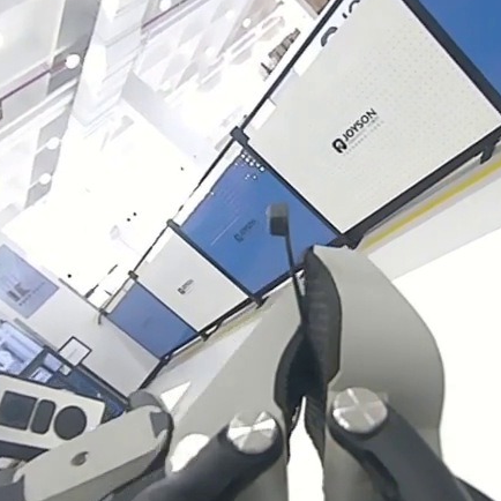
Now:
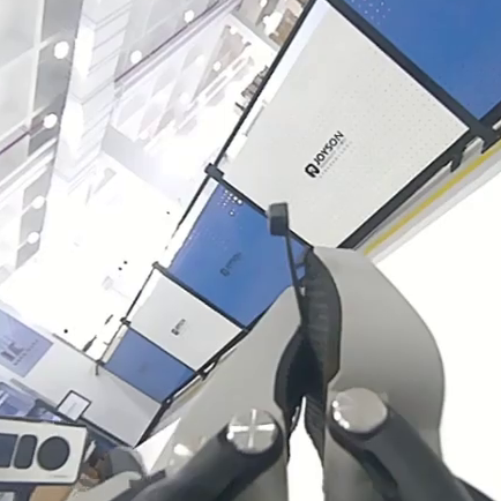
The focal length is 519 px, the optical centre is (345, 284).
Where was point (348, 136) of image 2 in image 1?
[380, 115]
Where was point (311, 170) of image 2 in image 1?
[338, 145]
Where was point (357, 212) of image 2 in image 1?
[379, 194]
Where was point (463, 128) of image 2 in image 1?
[500, 120]
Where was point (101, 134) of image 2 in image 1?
[122, 80]
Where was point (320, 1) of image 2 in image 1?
out of view
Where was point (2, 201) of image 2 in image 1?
[17, 138]
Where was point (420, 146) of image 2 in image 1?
[453, 133]
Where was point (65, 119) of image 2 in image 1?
[87, 61]
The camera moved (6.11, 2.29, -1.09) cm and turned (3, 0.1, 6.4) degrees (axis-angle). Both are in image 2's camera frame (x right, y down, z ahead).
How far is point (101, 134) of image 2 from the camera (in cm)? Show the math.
In image 1: (122, 80)
Lens distortion: small
Without the rotation = (122, 80) rotated by (-3, -0.1, -6.4) degrees = (105, 136)
Shift in x = 105 - 101 = 4 px, too small to triangulate
Estimated depth ≈ 540.8 cm
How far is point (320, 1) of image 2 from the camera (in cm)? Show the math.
In image 1: out of view, so can't triangulate
Estimated depth ≈ 198.5 cm
